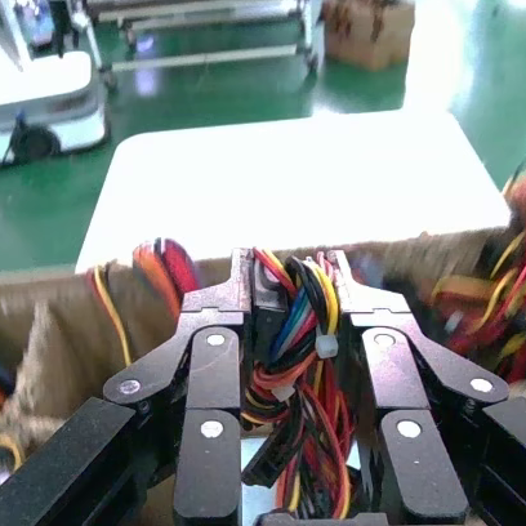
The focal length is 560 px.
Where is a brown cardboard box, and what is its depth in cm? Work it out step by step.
Position in the image: (365, 16)
Endpoints: (321, 13), (409, 39)
Apparent size = √((409 - 321)² + (39 - 13)²) = 92 px
Real size ≈ 41.9 cm
Depth = focal length × real size / apparent size = 560 × 41.9 / 92 = 255.0 cm
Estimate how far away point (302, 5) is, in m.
2.51
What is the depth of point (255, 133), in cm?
94.0
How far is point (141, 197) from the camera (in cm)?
83.1
